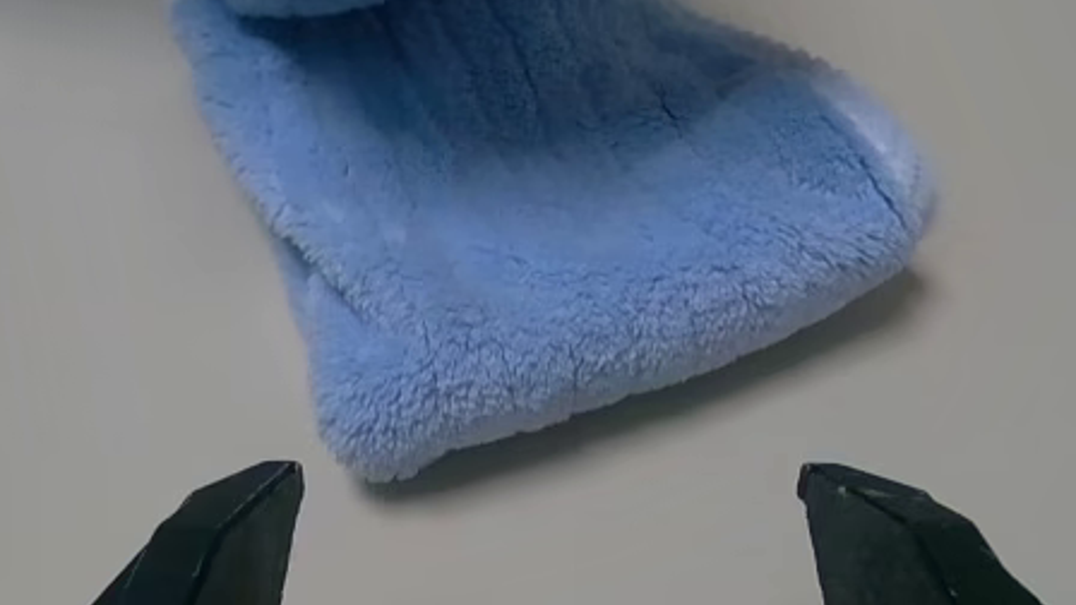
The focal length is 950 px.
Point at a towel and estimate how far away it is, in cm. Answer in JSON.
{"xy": [548, 190], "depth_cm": 20.7}
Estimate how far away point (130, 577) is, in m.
0.090
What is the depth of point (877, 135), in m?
0.198
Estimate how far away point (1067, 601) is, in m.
0.172
